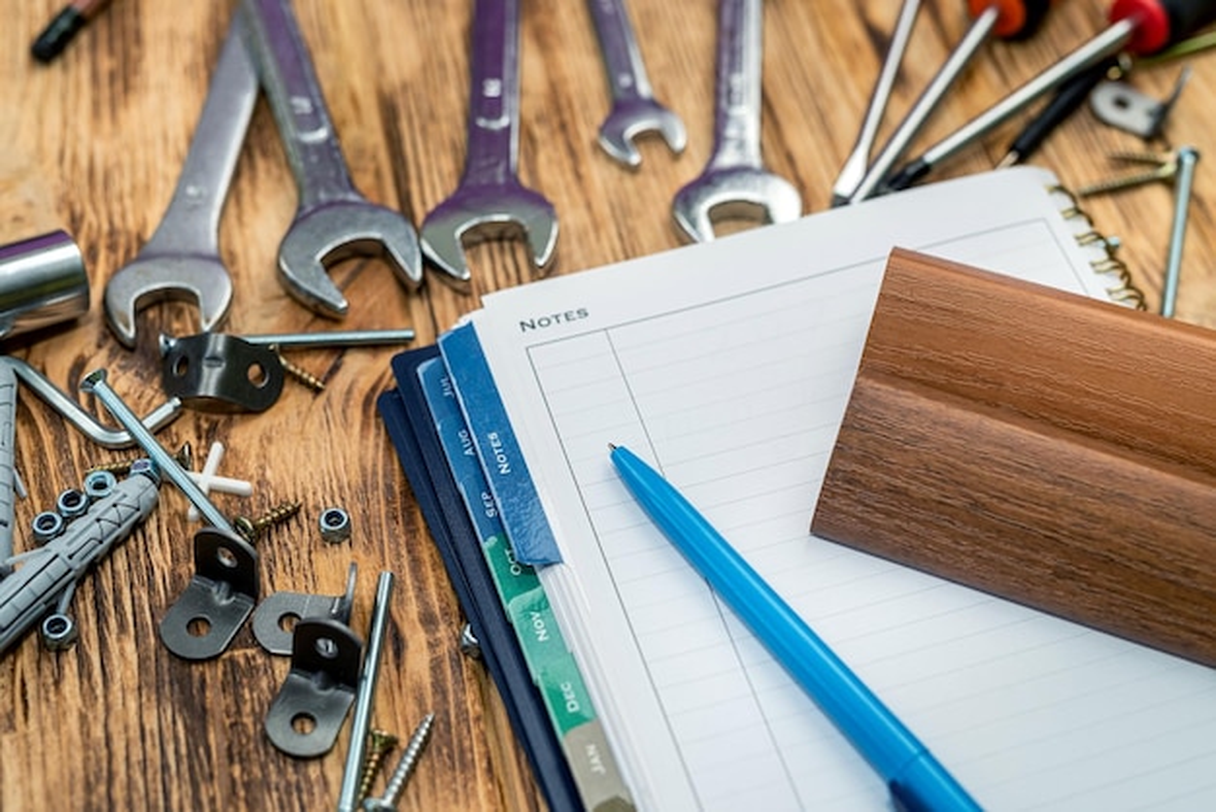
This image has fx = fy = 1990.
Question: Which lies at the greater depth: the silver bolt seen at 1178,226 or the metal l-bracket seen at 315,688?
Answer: The silver bolt

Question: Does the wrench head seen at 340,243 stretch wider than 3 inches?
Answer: No

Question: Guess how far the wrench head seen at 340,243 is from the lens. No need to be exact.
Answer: 20 inches

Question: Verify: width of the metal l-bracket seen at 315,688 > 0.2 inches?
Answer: Yes

